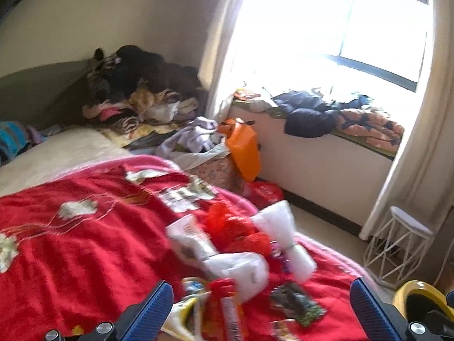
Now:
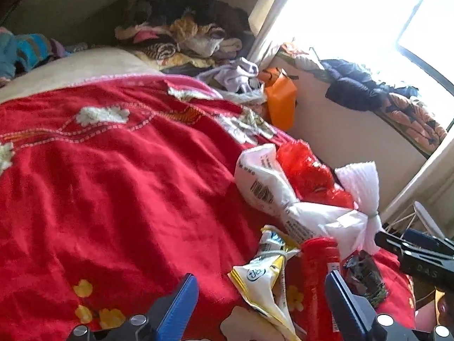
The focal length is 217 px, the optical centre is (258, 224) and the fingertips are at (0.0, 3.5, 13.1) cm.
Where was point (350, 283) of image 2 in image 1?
[276, 310]
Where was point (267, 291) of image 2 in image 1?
[178, 323]
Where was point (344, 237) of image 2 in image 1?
[241, 275]
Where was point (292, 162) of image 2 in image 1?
[215, 221]
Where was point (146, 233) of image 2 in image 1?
[108, 294]
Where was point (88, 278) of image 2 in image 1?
[80, 324]
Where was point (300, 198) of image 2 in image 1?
[218, 251]
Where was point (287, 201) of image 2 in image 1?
[205, 256]
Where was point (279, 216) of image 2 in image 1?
[201, 267]
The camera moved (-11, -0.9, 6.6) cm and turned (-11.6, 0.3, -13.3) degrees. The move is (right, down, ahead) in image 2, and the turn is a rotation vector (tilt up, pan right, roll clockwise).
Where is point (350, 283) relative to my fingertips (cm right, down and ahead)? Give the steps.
In image 1: (276, 310)
Lens distortion: too large to triangulate
Depth ≈ 24.2 cm
Right of the camera ≈ 11.3 cm
Down from the camera ≈ 7.3 cm
From the fingertips = (right, down, depth) - fingertips = (11.3, 7.3, 24.2) - (0.0, 3.5, 13.1) = (11.3, 3.8, 11.1) cm
Between the fingers? no
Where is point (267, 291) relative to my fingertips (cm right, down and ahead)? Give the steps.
In image 1: (178, 323)
Lens distortion: too large to triangulate
Depth ≈ 14.3 cm
Right of the camera ≈ 0.6 cm
Down from the camera ≈ 4.6 cm
From the fingertips = (right, down, depth) - fingertips = (0.6, 4.6, 14.3) - (0.0, 3.5, 13.1) = (0.6, 1.1, 1.2) cm
Between the fingers? maybe
